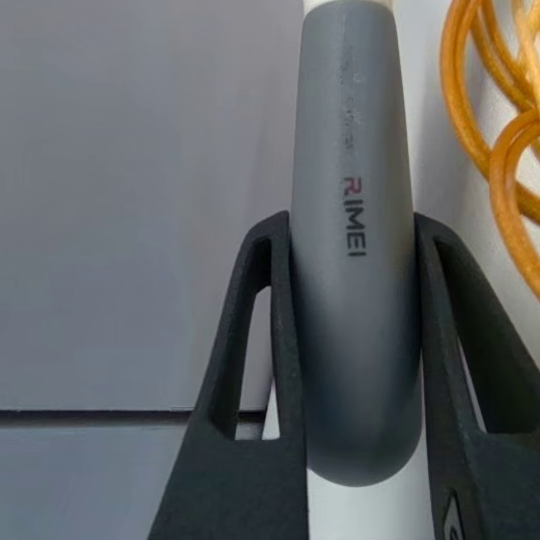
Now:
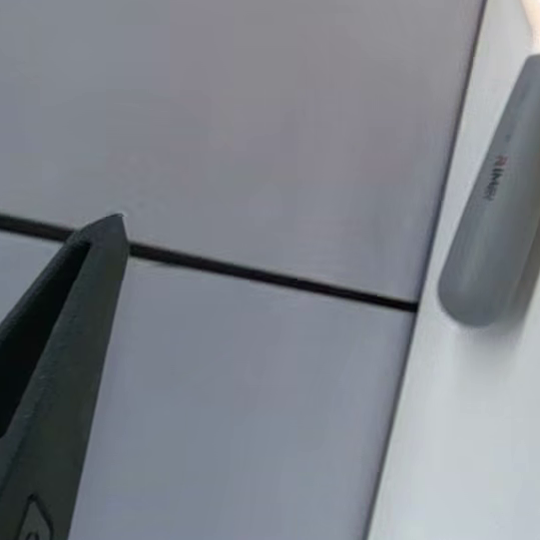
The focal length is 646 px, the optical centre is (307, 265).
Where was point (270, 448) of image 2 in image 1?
out of view
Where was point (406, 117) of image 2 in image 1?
[238, 168]
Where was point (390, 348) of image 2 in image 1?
hidden
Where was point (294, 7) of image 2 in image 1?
[46, 25]
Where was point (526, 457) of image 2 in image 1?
out of view
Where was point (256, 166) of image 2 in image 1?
out of view
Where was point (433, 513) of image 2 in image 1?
out of view
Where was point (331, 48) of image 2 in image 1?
[113, 81]
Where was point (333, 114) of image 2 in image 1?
[122, 171]
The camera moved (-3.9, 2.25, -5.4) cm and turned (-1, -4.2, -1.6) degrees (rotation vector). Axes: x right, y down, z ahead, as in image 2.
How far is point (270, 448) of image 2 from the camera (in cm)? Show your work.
Match in image 1: out of view, so can't triangulate
Estimated depth ≈ 20.4 cm
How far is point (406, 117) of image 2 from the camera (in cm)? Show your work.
Match in image 1: (238, 168)
Lens distortion: small
With the camera's turn undone = (238, 168) rotated by (1, 4.2, 1.6) degrees = (288, 156)
Disparity in x = 288 - 406 = -118 px
Pixels from centre = 288 - 307 = -19 px
Depth = (focal length · move right - pixels from centre · move ahead) / disparity = (646 · (-3.9) - (-19) · (-5.4)) / (-118) = (-2519.4 - 102.6) / (-118) = -2622 / (-118) = 22.2 cm
